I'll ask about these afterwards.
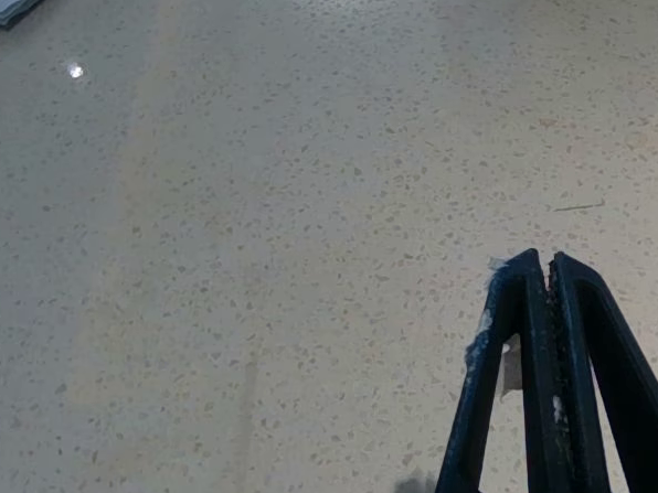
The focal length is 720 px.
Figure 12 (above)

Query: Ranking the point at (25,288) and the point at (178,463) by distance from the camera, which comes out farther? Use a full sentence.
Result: Comparing the point at (25,288) with the point at (178,463), the object at greater depth is the point at (25,288).
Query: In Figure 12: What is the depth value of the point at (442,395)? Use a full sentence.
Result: The z-distance from the camera to the point at (442,395) is 11.9 inches.
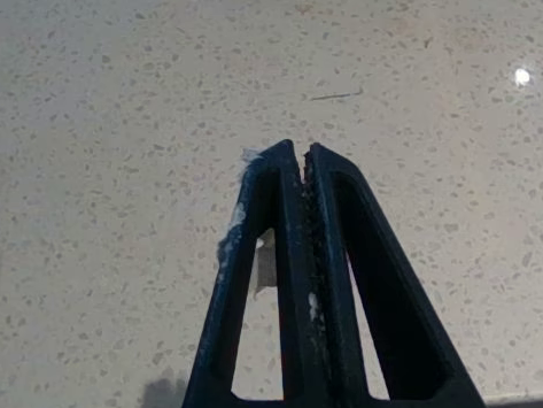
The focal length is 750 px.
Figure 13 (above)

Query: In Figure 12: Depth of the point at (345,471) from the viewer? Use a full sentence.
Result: The distance from the camera to the point at (345,471) is 11.5 inches.
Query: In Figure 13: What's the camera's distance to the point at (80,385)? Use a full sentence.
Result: The estimated depth of the point at (80,385) from the camera is 11.3 inches.
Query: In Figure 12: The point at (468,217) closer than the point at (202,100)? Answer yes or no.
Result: yes
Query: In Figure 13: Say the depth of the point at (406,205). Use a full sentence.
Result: The distance from the camera to the point at (406,205) is 13.1 inches.
